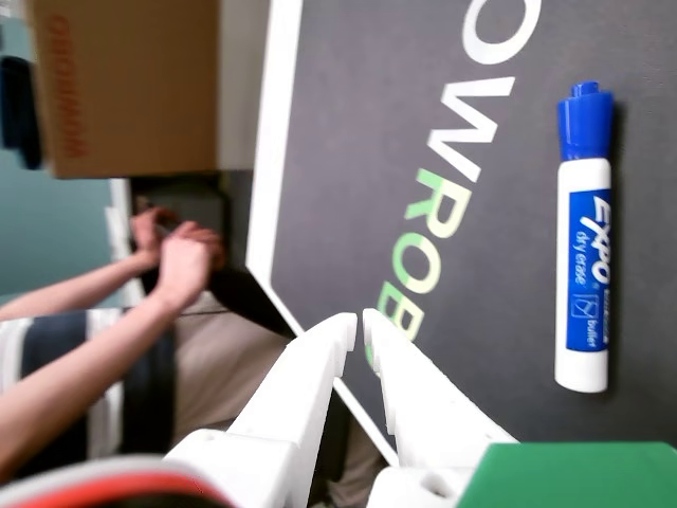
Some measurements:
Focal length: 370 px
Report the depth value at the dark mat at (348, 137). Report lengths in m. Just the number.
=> 0.272
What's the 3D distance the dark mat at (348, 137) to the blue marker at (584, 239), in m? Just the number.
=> 0.181
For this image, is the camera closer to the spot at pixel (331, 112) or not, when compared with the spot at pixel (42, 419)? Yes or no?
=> Yes.
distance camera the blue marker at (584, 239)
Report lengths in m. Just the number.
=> 0.133
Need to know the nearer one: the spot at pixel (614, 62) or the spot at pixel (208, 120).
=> spot at pixel (614, 62)
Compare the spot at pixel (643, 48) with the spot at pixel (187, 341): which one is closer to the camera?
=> spot at pixel (643, 48)
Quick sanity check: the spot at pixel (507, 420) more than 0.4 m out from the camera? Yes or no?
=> No.
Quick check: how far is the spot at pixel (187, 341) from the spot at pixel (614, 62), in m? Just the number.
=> 0.613
